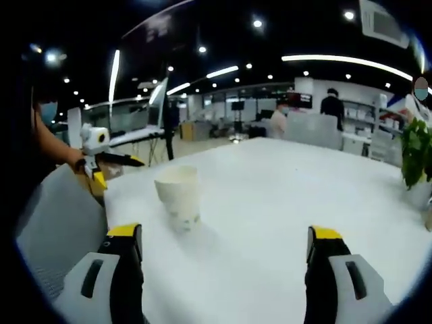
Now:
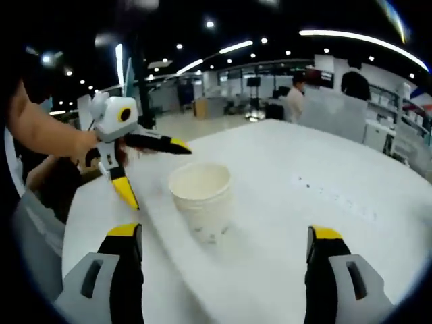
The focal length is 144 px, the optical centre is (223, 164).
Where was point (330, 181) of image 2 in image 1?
[311, 168]
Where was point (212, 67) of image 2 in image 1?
[197, 90]
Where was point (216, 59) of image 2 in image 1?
[202, 83]
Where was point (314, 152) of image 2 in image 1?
[297, 155]
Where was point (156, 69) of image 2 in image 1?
[145, 90]
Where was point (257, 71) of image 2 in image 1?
[240, 95]
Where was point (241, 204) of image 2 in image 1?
[261, 178]
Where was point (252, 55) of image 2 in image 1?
[236, 80]
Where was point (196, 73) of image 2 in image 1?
[181, 96]
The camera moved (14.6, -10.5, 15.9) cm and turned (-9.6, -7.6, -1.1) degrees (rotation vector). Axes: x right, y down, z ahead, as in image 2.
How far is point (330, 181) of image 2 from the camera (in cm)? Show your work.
Match in image 1: (311, 168)
Lens distortion: too large to triangulate
Estimated depth ≈ 29.8 cm
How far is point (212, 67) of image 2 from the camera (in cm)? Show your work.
Match in image 1: (197, 90)
Lens distortion: too large to triangulate
Estimated depth ≈ 482.9 cm
